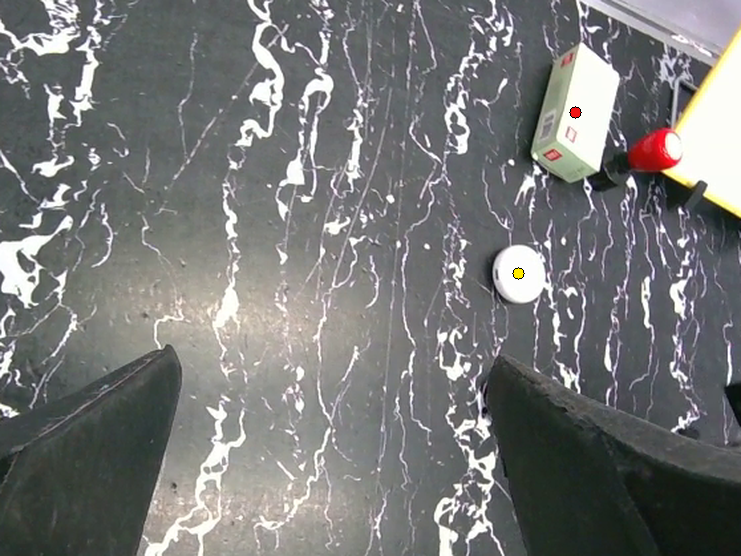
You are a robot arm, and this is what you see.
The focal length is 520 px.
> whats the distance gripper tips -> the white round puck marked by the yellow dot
About 33.0 centimetres from the white round puck marked by the yellow dot.
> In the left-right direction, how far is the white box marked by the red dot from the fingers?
Close to 21.0 centimetres to the right.
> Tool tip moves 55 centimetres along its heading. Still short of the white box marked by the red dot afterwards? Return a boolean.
false
